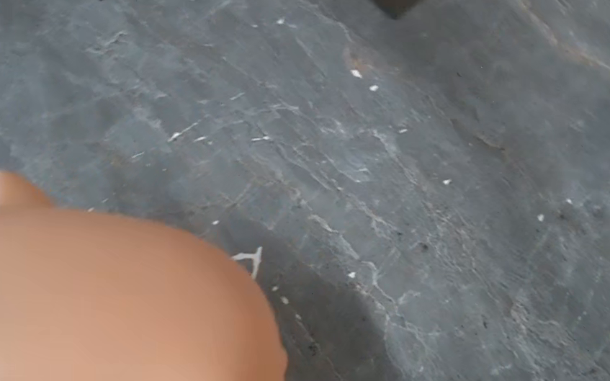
Is the spot at pixel column 554, row 137 further back in the scene than the spot at pixel column 259, row 203?
(a) No
(b) Yes
b
Please report the distance between the lens and the spot at pixel column 299, row 323.
(a) 10.2cm
(b) 22.1cm
b
Is the spot at pixel column 572, row 111 or the spot at pixel column 454, row 330 the nearer one?
(a) the spot at pixel column 572, row 111
(b) the spot at pixel column 454, row 330
b
